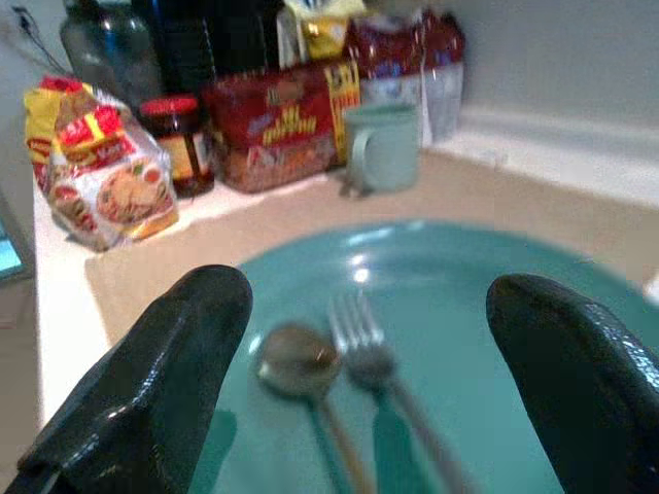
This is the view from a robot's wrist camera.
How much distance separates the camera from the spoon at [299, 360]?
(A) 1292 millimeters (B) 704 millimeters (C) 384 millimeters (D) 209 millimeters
(D) 209 millimeters
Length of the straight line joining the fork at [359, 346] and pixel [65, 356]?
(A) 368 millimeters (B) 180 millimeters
(B) 180 millimeters
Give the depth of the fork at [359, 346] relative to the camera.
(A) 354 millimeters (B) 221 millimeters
(B) 221 millimeters
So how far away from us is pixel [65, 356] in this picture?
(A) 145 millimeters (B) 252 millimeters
(B) 252 millimeters
